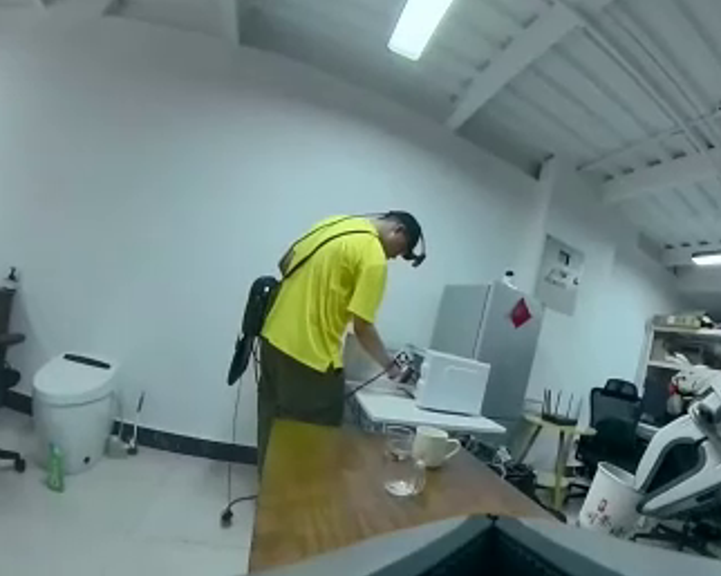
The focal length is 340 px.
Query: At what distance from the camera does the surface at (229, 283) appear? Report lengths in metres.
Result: 2.24 m.
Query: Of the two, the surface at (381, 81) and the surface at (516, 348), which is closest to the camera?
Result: The surface at (516, 348).
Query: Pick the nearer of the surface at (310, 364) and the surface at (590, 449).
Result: The surface at (310, 364).
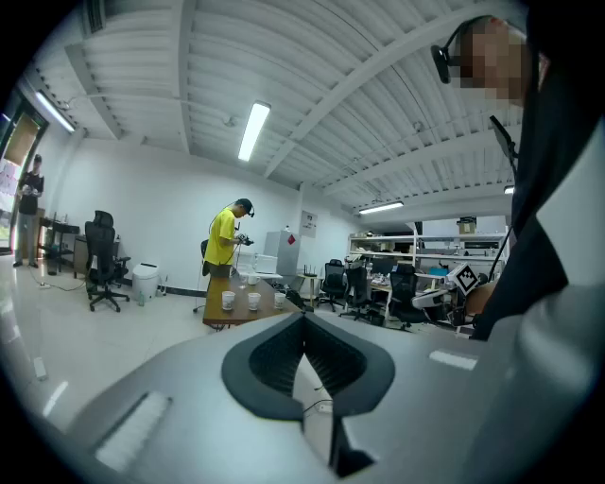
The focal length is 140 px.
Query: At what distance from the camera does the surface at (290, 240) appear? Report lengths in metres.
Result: 2.70 m.
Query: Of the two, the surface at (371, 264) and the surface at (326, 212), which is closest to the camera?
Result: The surface at (371, 264).
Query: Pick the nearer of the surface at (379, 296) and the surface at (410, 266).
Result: The surface at (410, 266).
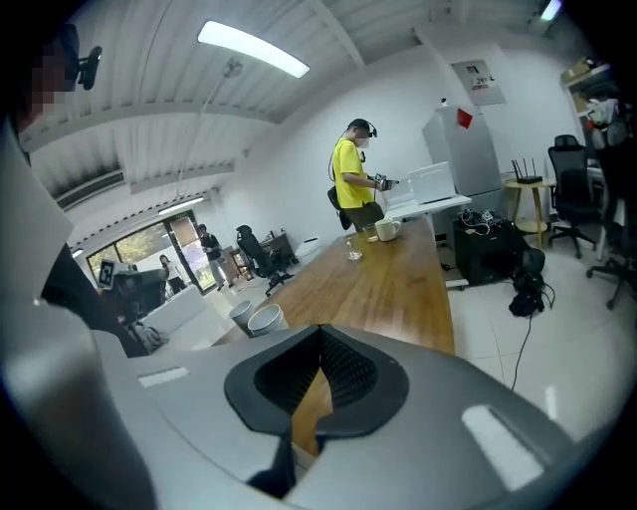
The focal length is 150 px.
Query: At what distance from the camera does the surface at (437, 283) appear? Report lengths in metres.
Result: 0.29 m.
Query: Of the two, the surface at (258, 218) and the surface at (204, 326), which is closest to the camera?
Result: The surface at (204, 326).
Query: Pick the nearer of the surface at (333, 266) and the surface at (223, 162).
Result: The surface at (333, 266).
